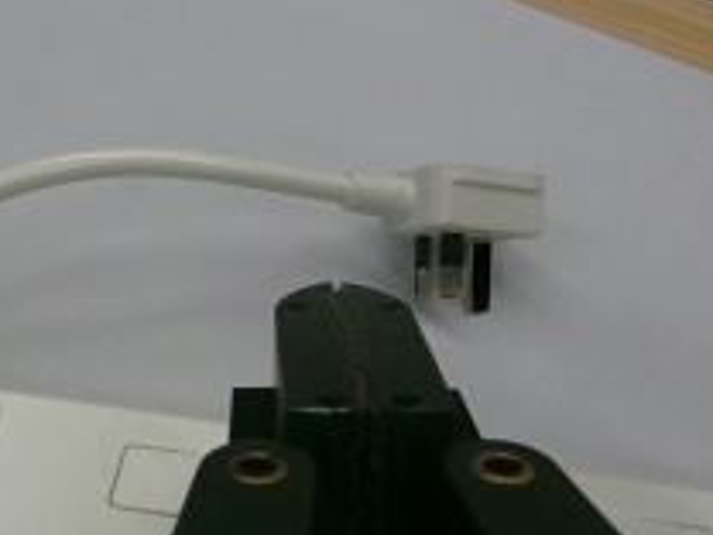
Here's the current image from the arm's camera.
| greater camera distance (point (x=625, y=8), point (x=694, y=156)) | point (x=625, y=8) |
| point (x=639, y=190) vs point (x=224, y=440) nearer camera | point (x=224, y=440) |
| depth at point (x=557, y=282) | 8.8 inches |
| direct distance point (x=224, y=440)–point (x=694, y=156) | 7.7 inches |
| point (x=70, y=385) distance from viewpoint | 7.2 inches |
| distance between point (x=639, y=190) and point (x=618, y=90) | 2.1 inches |
